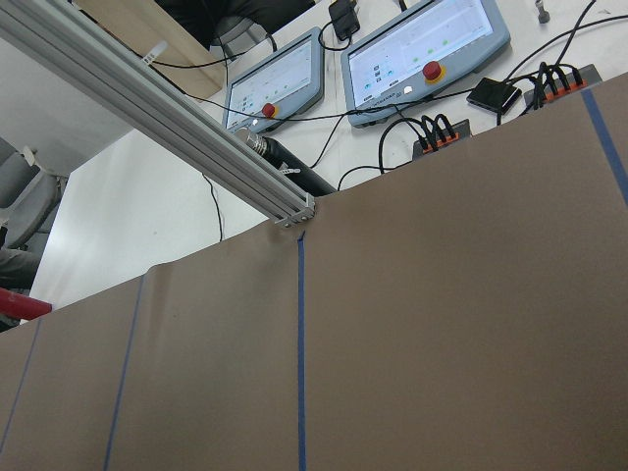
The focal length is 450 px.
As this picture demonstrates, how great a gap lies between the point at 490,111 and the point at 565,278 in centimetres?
34.6

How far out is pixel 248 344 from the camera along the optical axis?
2.144 ft

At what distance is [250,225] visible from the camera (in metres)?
0.937

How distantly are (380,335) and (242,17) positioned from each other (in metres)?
1.247

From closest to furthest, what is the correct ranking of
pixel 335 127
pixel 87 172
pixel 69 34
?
pixel 69 34
pixel 335 127
pixel 87 172

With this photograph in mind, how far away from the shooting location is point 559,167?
19.24 inches

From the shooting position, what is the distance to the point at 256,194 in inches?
24.63

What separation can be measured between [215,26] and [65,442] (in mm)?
1284

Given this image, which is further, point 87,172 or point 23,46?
point 87,172

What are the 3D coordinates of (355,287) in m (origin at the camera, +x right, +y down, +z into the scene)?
(0.052, 0.068, 0.584)

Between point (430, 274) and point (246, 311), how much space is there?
292mm

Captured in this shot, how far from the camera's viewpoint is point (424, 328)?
50.6cm

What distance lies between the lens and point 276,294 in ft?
2.170

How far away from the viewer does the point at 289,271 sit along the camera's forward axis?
0.664 meters

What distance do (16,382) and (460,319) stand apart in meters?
1.041

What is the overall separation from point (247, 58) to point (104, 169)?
0.662m

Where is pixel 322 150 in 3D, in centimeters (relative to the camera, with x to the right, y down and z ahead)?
(1.4, -16.5, 89.7)

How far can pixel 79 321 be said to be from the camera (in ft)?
3.210

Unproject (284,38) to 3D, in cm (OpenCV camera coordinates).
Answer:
(-7.9, -49.9, 115.8)

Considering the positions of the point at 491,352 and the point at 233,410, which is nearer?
the point at 491,352

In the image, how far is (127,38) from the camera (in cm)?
112.9

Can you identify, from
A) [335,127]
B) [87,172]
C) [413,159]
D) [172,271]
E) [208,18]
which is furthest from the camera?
[87,172]

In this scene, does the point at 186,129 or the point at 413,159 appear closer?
the point at 186,129
